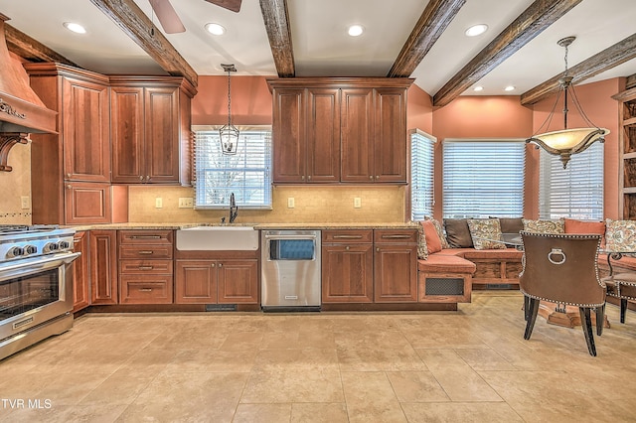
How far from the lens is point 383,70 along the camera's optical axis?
3648mm

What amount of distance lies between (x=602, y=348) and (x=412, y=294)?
1471 mm

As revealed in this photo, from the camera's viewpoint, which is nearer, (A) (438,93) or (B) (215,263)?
(B) (215,263)

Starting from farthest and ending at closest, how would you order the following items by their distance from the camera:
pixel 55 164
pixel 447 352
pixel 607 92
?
1. pixel 607 92
2. pixel 55 164
3. pixel 447 352

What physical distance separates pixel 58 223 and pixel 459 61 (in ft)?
14.9

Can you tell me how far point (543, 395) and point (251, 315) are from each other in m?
2.39

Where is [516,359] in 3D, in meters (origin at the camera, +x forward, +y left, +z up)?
(2.24, -1.40, -1.05)

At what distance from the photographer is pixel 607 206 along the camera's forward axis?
412cm

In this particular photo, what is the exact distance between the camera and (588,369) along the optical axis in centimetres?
210

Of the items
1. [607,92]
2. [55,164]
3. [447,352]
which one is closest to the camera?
[447,352]

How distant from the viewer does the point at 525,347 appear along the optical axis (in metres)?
2.45

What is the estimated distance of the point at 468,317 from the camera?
3.14 m

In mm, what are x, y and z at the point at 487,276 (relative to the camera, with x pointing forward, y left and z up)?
(4086, -2184, -839)

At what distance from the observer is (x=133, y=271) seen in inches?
125

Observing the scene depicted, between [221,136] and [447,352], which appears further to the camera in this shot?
[221,136]

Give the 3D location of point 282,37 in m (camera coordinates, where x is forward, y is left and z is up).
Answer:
(2.67, 0.30, 1.47)

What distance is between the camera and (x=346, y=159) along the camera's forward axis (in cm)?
351

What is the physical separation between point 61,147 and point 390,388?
3.59 m

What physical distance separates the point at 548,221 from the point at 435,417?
12.4ft

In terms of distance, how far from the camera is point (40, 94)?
10.1ft

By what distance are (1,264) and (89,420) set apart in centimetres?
139

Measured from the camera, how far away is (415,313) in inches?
128

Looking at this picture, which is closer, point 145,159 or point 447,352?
point 447,352
